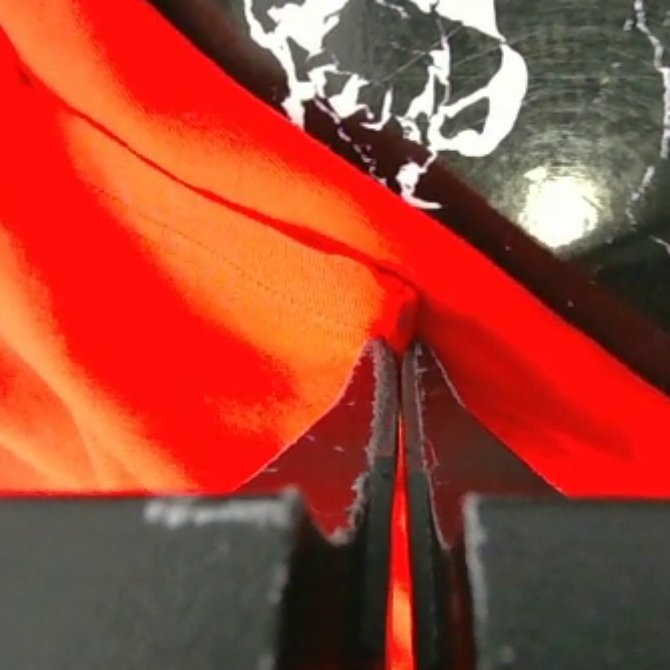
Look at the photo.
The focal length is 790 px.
What is the forward (approach-axis) distance from the jaw tips to the red cloth seen at [175, 271] in cm? Answer in JSON.
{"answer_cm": 2.3}

Should the end effector go left or right so it's aligned with the red cloth seen at [175, 271]? Answer in JSON.
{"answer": "left"}

